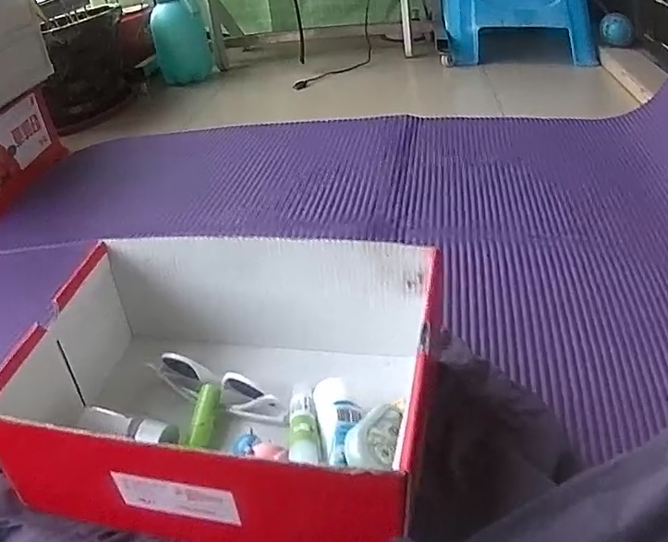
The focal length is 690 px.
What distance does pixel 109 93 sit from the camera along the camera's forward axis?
148.6 cm

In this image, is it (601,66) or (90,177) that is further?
(601,66)

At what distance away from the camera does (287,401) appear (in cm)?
53.5

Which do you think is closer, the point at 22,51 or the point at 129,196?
the point at 129,196

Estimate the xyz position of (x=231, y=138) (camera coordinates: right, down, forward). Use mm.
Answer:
(-169, -231, 1167)

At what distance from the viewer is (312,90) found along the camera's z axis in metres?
1.405

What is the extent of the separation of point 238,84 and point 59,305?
3.754 ft

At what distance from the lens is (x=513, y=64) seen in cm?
148.2

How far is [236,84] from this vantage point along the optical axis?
1.549 meters

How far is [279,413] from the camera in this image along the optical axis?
20.51 inches

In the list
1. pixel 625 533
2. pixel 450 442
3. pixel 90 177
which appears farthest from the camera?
pixel 90 177

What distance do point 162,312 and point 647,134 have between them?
0.812m

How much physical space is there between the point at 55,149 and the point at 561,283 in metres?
0.978

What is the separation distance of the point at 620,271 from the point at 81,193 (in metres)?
0.786

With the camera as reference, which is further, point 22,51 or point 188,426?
point 22,51

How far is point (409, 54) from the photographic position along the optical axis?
5.224 ft

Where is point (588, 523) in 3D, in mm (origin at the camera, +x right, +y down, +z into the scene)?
(156, 138, 367)

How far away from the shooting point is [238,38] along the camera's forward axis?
6.031ft

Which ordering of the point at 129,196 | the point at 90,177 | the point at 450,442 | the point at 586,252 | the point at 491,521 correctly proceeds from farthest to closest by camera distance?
the point at 90,177 → the point at 129,196 → the point at 586,252 → the point at 450,442 → the point at 491,521

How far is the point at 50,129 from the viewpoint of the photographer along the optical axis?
48.74 inches

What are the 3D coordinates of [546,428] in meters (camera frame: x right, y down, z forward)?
(0.157, 0.106, 0.472)

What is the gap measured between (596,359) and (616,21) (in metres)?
1.152

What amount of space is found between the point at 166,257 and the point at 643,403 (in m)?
0.411
